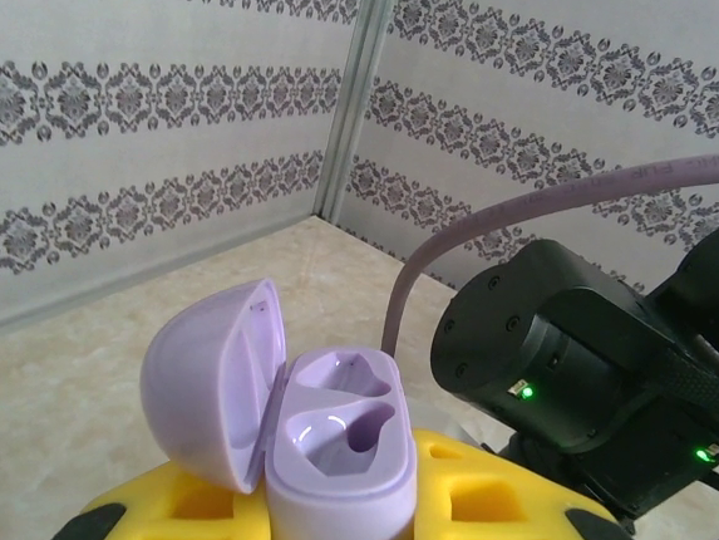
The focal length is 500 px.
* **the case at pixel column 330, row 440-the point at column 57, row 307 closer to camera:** case at pixel column 330, row 440
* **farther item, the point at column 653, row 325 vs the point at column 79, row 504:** point at column 79, row 504
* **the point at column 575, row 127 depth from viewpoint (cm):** 66.6
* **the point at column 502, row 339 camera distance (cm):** 17.9
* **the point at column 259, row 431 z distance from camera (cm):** 7.0
